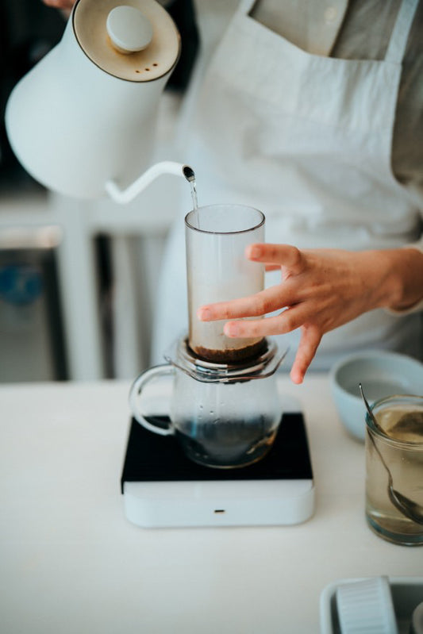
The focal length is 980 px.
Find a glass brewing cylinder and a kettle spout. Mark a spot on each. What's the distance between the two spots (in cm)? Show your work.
Glass brewing cylinder: pixel (221, 274), depth ≈ 74.3 cm
Kettle spout: pixel (148, 180), depth ≈ 77.4 cm
Difference in the image plane ≈ 9.5 cm
Depth difference = 77.4 - 74.3 = 3.1 cm
Total distance = √(difference in the image plane² + depth difference²) = √(9.5² + 3.1²) = 10.0 cm
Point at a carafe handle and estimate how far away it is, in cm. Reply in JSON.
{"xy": [138, 392], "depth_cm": 82.1}
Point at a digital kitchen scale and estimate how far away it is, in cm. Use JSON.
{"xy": [213, 488], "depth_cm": 79.3}
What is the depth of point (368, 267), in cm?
80.9
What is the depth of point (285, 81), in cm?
91.6
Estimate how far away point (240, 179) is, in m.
0.995
